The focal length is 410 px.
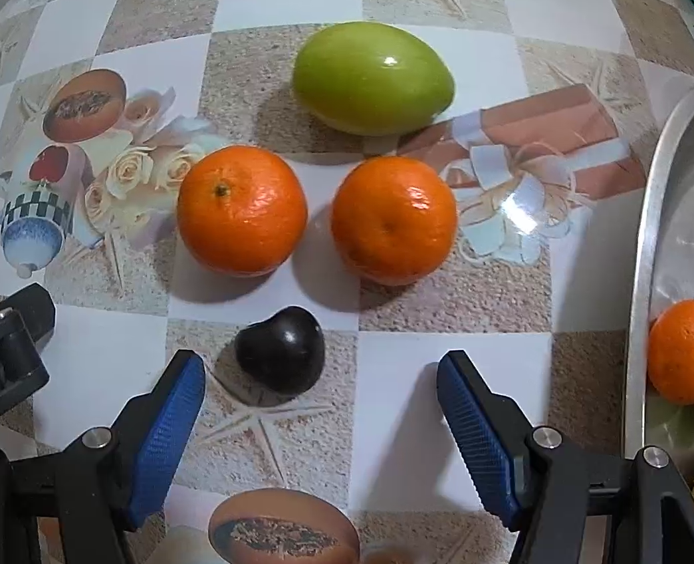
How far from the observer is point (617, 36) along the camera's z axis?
139 millimetres

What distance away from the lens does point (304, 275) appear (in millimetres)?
134

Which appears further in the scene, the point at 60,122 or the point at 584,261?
the point at 60,122

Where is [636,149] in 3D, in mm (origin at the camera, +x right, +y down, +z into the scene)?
(122, -52, 132)

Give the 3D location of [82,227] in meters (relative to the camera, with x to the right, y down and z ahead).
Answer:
(-0.108, -0.021, 0.141)

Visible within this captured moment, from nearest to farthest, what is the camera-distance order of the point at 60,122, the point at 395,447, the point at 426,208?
the point at 426,208, the point at 395,447, the point at 60,122

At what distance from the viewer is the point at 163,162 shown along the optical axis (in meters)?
0.14

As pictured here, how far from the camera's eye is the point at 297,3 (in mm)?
147

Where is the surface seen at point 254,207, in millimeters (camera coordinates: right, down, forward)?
(-24, -20, 105)

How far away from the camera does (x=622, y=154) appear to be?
0.13m

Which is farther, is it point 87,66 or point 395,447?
point 87,66

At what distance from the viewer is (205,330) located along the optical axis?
0.435ft

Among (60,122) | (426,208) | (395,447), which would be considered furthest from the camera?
(60,122)

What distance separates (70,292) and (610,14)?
0.930 ft

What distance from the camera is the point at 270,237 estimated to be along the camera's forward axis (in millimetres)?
109

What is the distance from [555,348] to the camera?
0.13m

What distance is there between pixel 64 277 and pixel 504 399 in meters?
0.16

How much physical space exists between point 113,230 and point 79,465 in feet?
0.34

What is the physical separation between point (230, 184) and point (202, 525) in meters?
0.12

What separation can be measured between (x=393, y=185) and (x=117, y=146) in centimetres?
12.0

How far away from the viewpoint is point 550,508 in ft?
0.19

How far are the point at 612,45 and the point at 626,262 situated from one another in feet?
0.34
